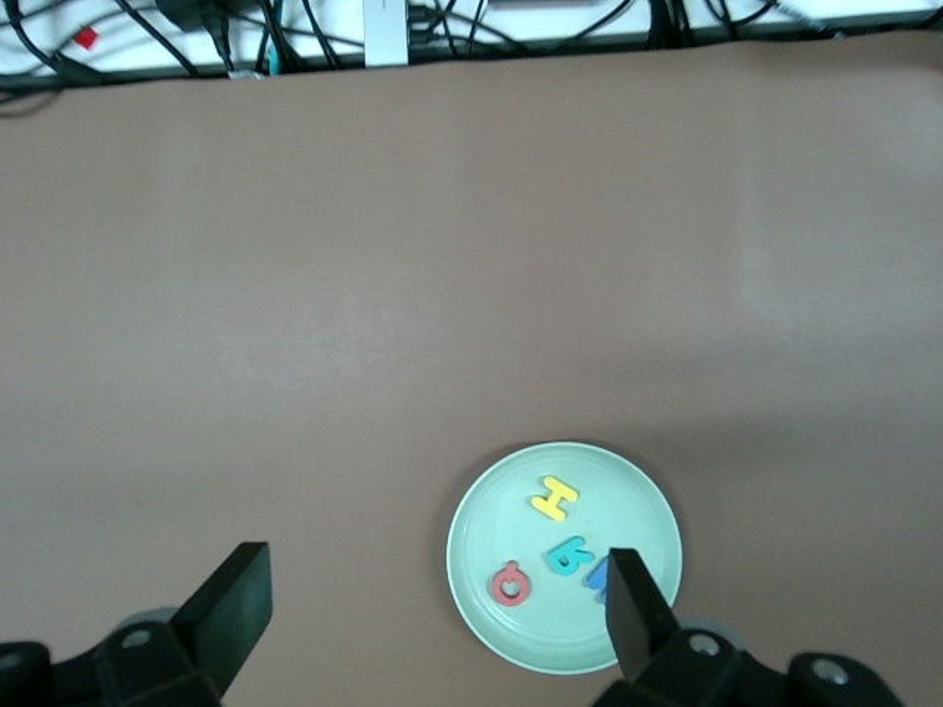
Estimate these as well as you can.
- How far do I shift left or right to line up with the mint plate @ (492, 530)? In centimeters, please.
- right: 2.5cm
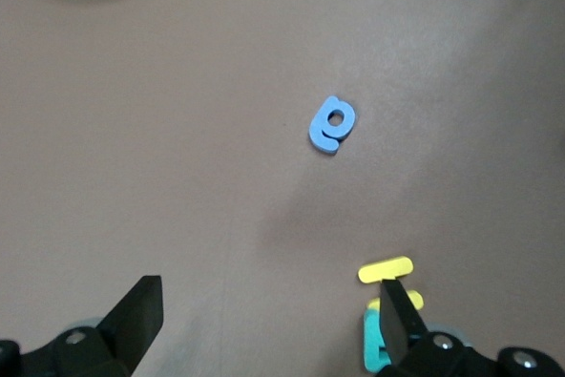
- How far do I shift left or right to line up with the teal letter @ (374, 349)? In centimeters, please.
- right: 5.4cm
